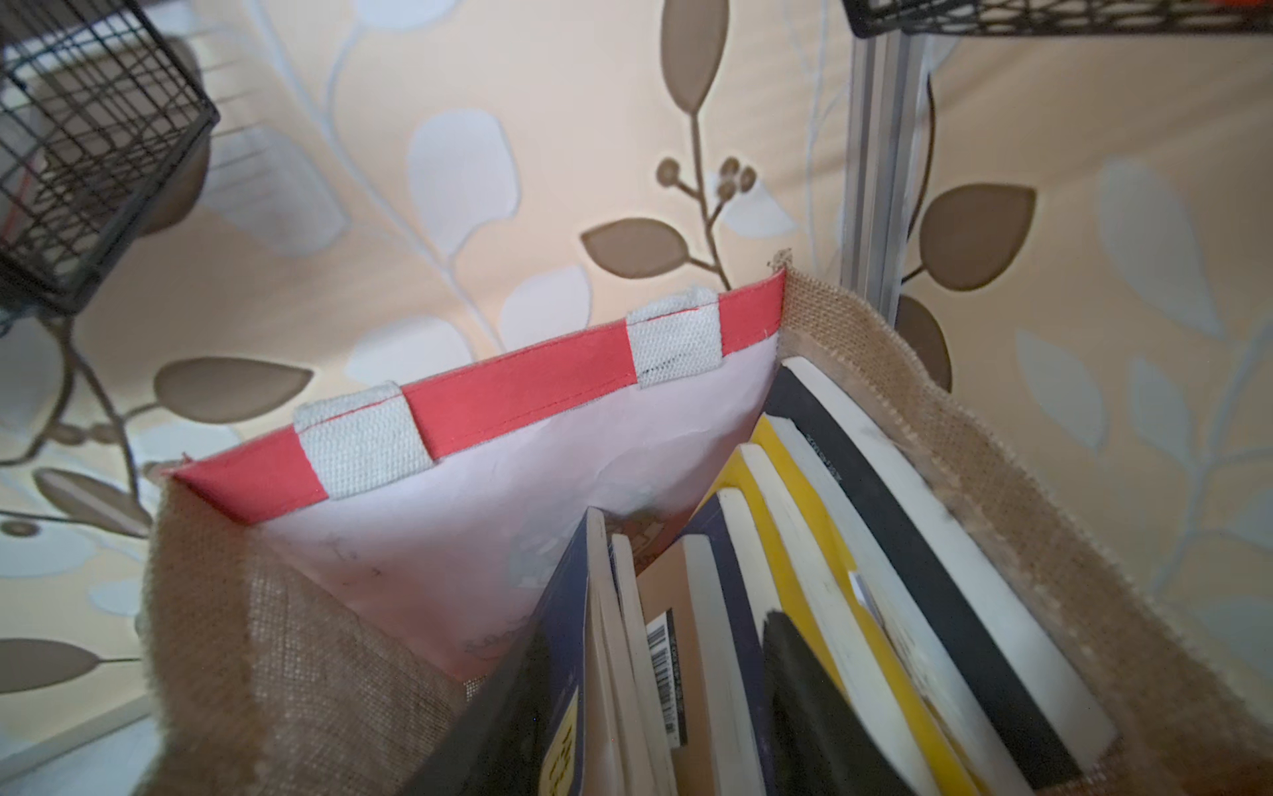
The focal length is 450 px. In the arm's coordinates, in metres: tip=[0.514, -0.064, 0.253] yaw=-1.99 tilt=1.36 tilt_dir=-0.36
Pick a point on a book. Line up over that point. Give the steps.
Book: pixel (678, 584)
Where the gripper would land: (709, 752)
Gap right in the image ~ -0.007 m
Gap up in the image ~ 0.050 m
Image right, in the arm's axes = (cos(yaw), sin(yaw)) = (cos(-1.99), sin(-1.99)) = (-0.407, -0.913)
Image up, in the arm's axes = (-sin(yaw), cos(yaw)) = (0.913, -0.407)
Move = gap right * image right + gap up * image up = -0.007 * (-0.407, -0.913) + 0.050 * (0.913, -0.407) = (0.048, -0.014) m
New position = tip + move = (0.514, -0.064) + (0.048, -0.014) = (0.562, -0.078) m
Length of the move = sqrt(0.048**2 + (-0.014)**2) = 0.050 m
Lined up to begin with (within 0.02 m)? 0.050 >= 0.02, so no
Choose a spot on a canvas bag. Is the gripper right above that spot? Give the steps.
Canvas bag: pixel (324, 615)
Where the gripper would land: (709, 752)
Gap right in the image ~ -0.151 m
Gap up in the image ~ 0.044 m
Image right, in the arm's axes = (cos(yaw), sin(yaw)) = (cos(-1.99), sin(-1.99)) = (-0.407, -0.913)
Image up, in the arm's axes = (-sin(yaw), cos(yaw)) = (0.913, -0.407)
Move = gap right * image right + gap up * image up = -0.151 * (-0.407, -0.913) + 0.044 * (0.913, -0.407) = (0.102, 0.120) m
New position = tip + move = (0.514, -0.064) + (0.102, 0.120) = (0.616, 0.056) m
Length of the move = sqrt(0.102**2 + 0.120**2) = 0.157 m
Lined up (within 0.02 m)? 0.157 >= 0.02, so no
